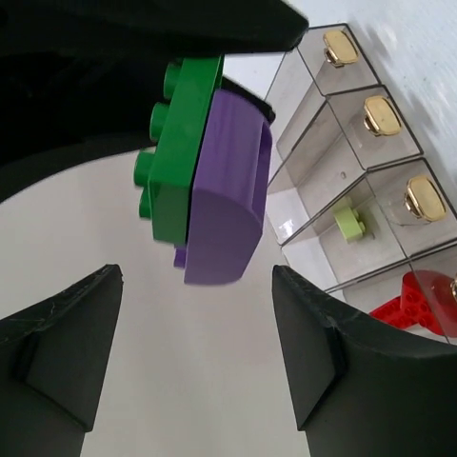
Input: From the camera's angle, does the lime brick located at (348, 224) head right if it's pushed at the red brick located at (420, 300)?
Output: Yes.
Input: With y pointing up, when moving the mouse from the red brick located at (420, 300) to the lime brick located at (348, 224), is the vertical offset negative or positive?
Output: Positive.
Input: Is a rightward sweep from the image centre the one that risks meeting the containers located at (320, 162)?
Output: Yes.
Input: After turning the picture upside down, would the red brick located at (420, 300) end up nearer the top edge than the lime brick located at (348, 224)?
Output: Yes.
Input: Is there more horizontal room between the red brick located at (420, 300) and the right edge of the photo than between it and the left edge?
Output: No.
Input: A stop to keep the lime brick located at (348, 224) from being shoved away by the gripper should go on which side of the lime brick located at (348, 224), right or left, in the camera's view?
Output: Right.
